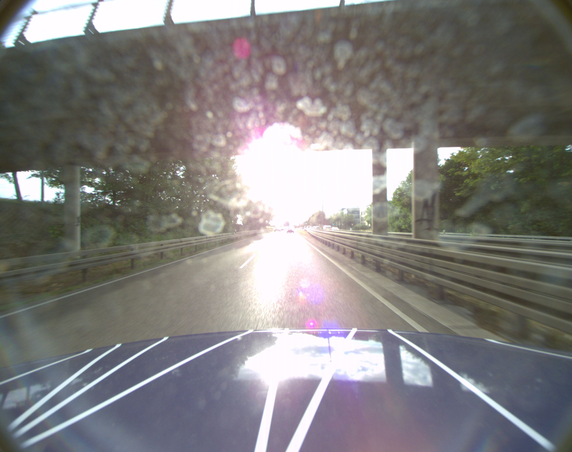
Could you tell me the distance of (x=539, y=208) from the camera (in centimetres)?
1522

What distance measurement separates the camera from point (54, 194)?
15.4 meters

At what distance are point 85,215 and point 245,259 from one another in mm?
11782

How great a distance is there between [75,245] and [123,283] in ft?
18.6

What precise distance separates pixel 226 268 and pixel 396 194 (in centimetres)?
3335

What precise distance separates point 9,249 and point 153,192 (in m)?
10.5

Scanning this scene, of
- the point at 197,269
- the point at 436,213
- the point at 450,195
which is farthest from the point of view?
the point at 450,195

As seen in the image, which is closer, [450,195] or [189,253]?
[189,253]

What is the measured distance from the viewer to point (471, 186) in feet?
63.3

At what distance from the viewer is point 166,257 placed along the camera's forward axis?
13.5m

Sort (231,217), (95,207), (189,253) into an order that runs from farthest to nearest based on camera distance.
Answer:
(231,217) > (95,207) > (189,253)

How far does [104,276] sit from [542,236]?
27.7m

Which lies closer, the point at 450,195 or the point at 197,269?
the point at 197,269

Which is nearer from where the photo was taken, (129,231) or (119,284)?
(119,284)

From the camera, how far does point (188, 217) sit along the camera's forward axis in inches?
836

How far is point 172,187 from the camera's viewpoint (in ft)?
58.6

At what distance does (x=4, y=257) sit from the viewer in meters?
7.83

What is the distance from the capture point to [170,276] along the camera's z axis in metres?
7.12

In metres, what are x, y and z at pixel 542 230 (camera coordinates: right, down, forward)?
(19.35, 0.20, 15.21)

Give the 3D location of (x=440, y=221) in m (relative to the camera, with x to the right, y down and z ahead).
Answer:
(3.92, -0.16, 5.13)

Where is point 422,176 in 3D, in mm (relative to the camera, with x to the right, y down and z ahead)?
(3486, -1334, 5182)

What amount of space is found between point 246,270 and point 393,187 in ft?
111

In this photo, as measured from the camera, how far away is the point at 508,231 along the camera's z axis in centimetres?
1804
